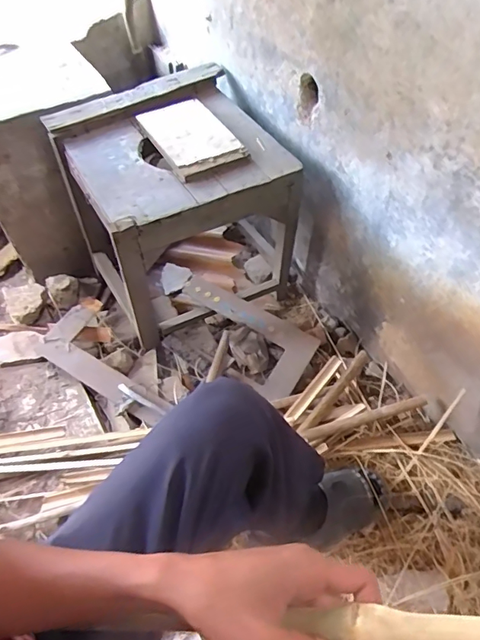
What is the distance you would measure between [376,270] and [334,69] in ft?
1.28

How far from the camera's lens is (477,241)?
753mm

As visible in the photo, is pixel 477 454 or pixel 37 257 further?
pixel 37 257

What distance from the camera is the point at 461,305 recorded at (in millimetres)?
837

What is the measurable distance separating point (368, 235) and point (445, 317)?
0.742 feet

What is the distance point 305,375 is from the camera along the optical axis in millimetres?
1121

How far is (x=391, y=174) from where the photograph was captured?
845mm

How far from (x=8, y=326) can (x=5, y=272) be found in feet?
0.66

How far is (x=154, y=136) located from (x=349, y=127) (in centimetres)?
41.5

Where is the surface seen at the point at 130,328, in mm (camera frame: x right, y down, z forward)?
(-275, 20, 1185)

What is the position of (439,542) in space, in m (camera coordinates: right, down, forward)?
(0.367, 0.410, 0.868)

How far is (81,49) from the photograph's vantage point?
57.73 inches

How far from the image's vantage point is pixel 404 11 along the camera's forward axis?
68.8 cm

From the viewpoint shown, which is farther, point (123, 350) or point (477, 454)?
point (123, 350)

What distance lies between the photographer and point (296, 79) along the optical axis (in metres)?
0.95

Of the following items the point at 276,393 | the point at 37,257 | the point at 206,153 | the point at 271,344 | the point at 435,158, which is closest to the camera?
the point at 435,158

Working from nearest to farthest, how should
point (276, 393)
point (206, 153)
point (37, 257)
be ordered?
point (206, 153), point (276, 393), point (37, 257)

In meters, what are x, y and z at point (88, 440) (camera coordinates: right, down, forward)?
(-0.322, 0.254, 0.999)

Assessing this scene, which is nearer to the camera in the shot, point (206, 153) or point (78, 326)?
point (206, 153)

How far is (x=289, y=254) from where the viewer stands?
46.70 inches

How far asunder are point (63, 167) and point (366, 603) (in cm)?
106.1

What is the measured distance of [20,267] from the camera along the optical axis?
53.45 inches

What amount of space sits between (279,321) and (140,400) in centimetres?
39.1
